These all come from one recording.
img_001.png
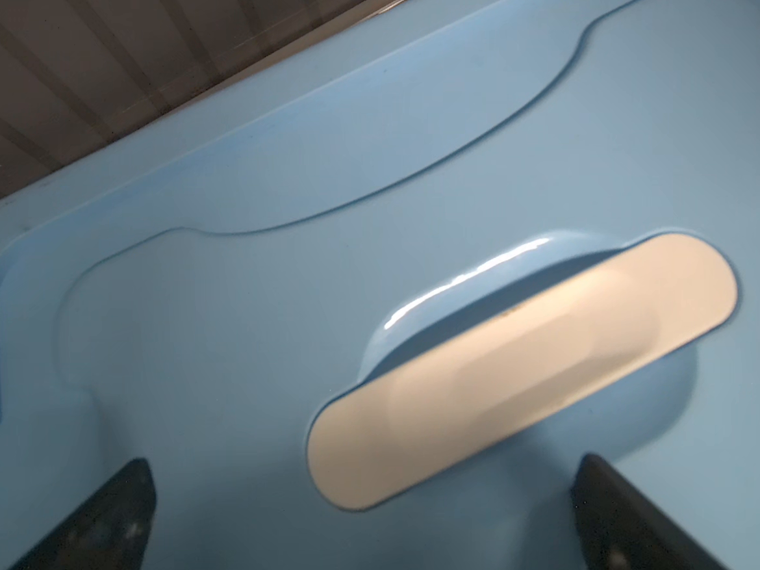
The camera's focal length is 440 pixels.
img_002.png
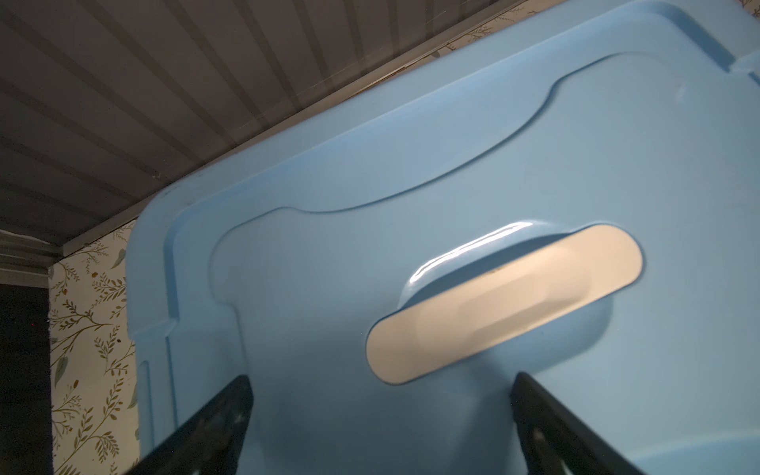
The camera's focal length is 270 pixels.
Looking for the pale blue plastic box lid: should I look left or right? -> right
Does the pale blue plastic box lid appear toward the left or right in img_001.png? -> right
